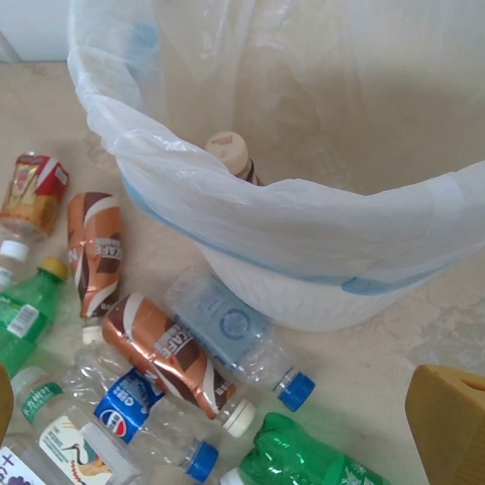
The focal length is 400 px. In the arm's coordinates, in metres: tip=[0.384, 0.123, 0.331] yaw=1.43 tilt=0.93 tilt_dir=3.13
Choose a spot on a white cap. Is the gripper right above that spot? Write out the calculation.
White cap: at (238, 423)
Where the gripper would land: (262, 419)
Error right in the image ≈ -0.021 m
Error up in the image ≈ -0.004 m
Image right, in the arm's axes = (cos(yaw), sin(yaw)) = (cos(1.43), sin(1.43)) = (0.140, 0.990)
Image up, in the arm's axes = (-sin(yaw), cos(yaw)) = (-0.990, 0.140)
Move = error right · image right + error up · image up = -0.021 · (0.140, 0.990) + (-0.004) · (-0.990, 0.140) = (0.001, -0.021) m
Target = tip + move = (0.384, 0.123) + (0.001, -0.021) = (0.385, 0.102) m
Length of the move = √(0.001² + (-0.021)²) = 0.021 m
Lined up (within 0.02 m)? 0.021 ≥ 0.02, so no
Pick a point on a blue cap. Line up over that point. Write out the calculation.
Blue cap: at (301, 386)
Where the gripper would land: (262, 419)
Error right in the image ≈ 0.035 m
Error up in the image ≈ 0.026 m
Image right, in the arm's axes = (cos(yaw), sin(yaw)) = (cos(1.43), sin(1.43)) = (0.140, 0.990)
Image up, in the arm's axes = (-sin(yaw), cos(yaw)) = (-0.990, 0.140)
Move = error right · image right + error up · image up = 0.035 · (0.140, 0.990) + 0.026 · (-0.990, 0.140) = (-0.021, 0.038) m
Target = tip + move = (0.384, 0.123) + (-0.021, 0.038) = (0.363, 0.161) m
Length of the move = √((-0.021)² + 0.038²) = 0.043 m
Lined up before moving (within 0.02 m)? 0.043 ≥ 0.02, so no
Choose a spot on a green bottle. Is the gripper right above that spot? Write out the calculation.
Green bottle: at (20, 315)
Where the gripper would land: (262, 419)
Error right in the image ≈ -0.239 m
Error up in the image ≈ 0.094 m
Image right, in the arm's axes = (cos(yaw), sin(yaw)) = (cos(1.43), sin(1.43)) = (0.140, 0.990)
Image up, in the arm's axes = (-sin(yaw), cos(yaw)) = (-0.990, 0.140)
Move = error right · image right + error up · image up = -0.239 · (0.140, 0.990) + 0.094 · (-0.990, 0.140) = (-0.127, -0.223) m
Target = tip + move = (0.384, 0.123) + (-0.127, -0.223) = (0.257, -0.100) m
Length of the move = √((-0.127)² + (-0.223)²) = 0.257 m
Lined up (within 0.02 m)? 0.257 ≥ 0.02, so no
